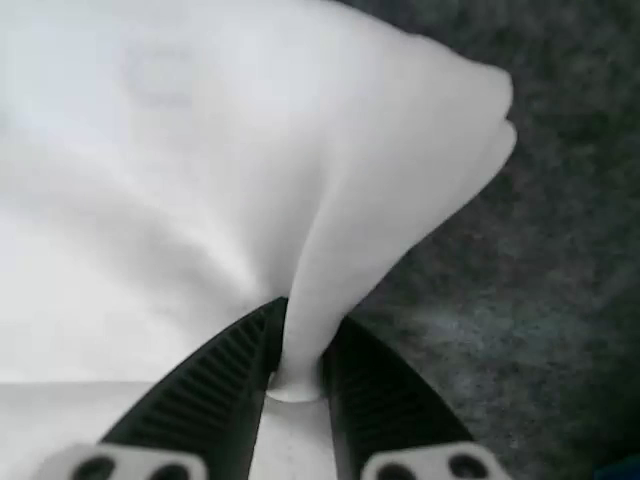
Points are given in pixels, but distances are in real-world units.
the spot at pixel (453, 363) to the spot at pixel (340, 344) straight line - 0.039 m.
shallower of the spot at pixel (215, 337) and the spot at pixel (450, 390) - The spot at pixel (215, 337).
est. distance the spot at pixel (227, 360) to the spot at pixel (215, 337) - 0.010 m.
